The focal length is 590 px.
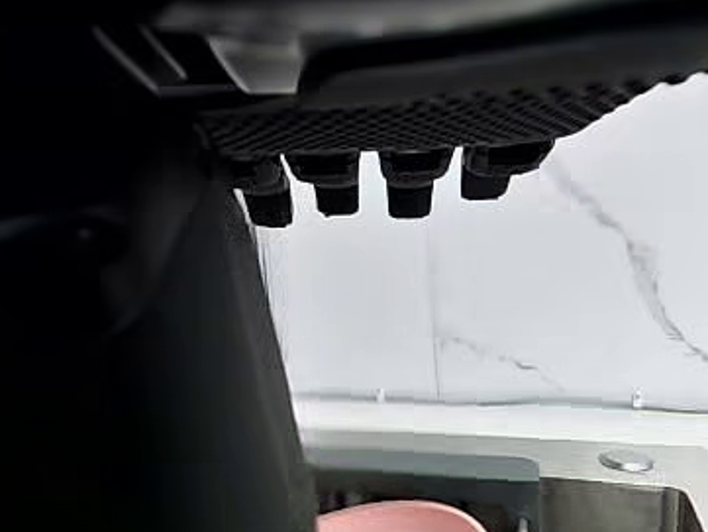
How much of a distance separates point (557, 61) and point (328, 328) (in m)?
0.501

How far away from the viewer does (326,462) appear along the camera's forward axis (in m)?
0.364

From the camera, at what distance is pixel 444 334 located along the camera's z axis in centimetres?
51.1

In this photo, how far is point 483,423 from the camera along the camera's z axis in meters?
0.457

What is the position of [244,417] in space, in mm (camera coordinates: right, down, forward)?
(-11, 16, 61)

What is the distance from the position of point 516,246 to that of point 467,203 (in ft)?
0.178

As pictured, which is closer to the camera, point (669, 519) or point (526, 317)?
point (669, 519)

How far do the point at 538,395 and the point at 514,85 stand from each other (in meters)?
0.466

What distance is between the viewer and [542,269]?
482 millimetres

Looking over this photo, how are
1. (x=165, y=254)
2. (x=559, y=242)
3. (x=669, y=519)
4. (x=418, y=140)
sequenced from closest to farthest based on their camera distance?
(x=165, y=254) < (x=418, y=140) < (x=669, y=519) < (x=559, y=242)

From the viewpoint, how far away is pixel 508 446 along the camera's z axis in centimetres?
38.3

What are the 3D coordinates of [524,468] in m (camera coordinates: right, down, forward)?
(0.101, 0.119, 0.341)

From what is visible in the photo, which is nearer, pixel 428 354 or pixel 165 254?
pixel 165 254

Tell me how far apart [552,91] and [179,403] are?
0.048m

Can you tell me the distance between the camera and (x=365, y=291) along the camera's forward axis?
53.5cm

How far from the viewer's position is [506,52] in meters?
0.054

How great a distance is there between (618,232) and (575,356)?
0.337 ft

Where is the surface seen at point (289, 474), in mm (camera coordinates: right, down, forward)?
(-7, 24, 68)

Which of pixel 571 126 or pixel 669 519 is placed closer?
pixel 571 126

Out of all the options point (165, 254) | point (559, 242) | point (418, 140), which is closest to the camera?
point (165, 254)

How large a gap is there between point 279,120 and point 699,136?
0.468m

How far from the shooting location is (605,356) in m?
0.468

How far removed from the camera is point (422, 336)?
1.702ft
